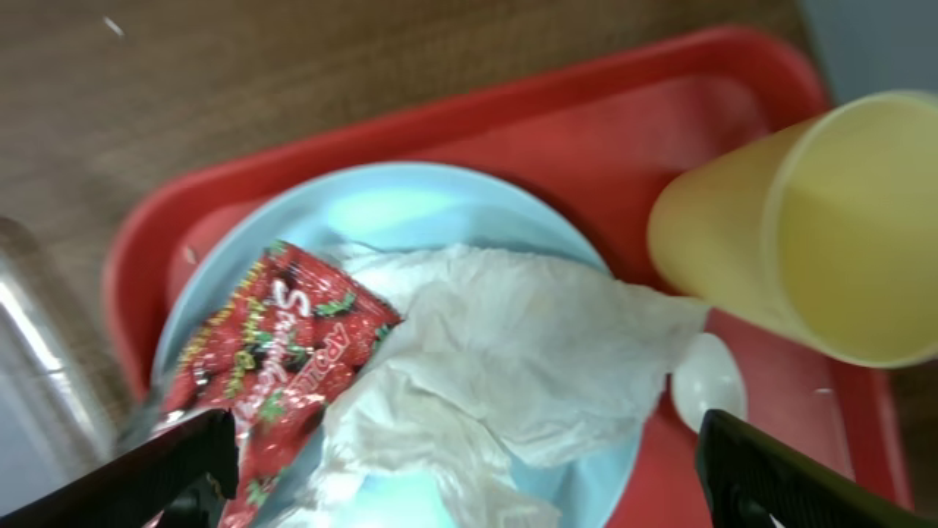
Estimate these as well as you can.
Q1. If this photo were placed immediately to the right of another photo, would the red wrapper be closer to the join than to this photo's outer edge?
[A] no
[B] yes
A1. [B] yes

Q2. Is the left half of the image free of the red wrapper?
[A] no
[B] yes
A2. [A] no

